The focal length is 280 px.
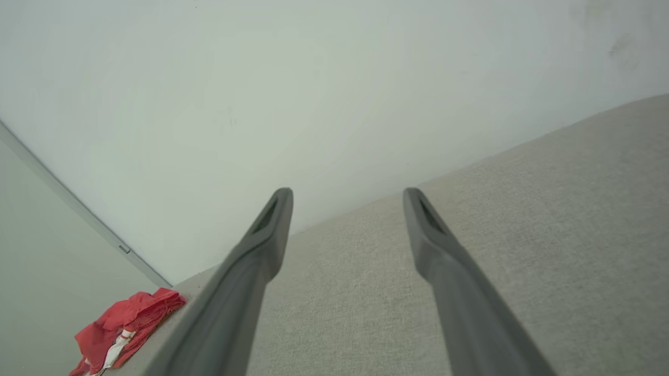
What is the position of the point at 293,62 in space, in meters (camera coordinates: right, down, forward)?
(-0.085, -0.258, 0.565)

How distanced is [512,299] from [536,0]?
50.6cm

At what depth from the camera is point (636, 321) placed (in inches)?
6.45

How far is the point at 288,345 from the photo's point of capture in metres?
0.308

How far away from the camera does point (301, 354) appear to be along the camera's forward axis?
289mm

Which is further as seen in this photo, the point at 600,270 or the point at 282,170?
the point at 282,170

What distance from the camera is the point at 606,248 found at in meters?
0.209

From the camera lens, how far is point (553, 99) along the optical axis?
0.504 metres

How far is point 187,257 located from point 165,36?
0.670m

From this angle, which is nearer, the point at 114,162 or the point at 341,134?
the point at 341,134

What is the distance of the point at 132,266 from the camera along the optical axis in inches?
37.69

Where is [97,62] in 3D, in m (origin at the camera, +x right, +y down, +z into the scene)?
(-0.569, -0.301, 0.650)

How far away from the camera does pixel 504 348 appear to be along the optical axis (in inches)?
2.10

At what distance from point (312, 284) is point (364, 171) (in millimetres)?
339

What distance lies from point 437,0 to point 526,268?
46.3 cm

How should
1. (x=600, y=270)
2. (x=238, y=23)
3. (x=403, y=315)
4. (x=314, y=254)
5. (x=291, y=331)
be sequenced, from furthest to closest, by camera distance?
(x=238, y=23), (x=314, y=254), (x=291, y=331), (x=403, y=315), (x=600, y=270)

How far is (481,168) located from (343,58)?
0.335 metres

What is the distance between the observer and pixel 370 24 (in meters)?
0.505

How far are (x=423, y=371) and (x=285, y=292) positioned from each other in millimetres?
228

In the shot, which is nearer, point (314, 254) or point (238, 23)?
point (314, 254)

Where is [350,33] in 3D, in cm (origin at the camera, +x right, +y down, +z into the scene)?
(3.0, -29.6, 51.8)

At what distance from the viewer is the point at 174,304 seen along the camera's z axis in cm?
53.6

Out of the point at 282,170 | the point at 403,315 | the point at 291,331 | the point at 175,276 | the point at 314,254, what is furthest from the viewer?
the point at 175,276
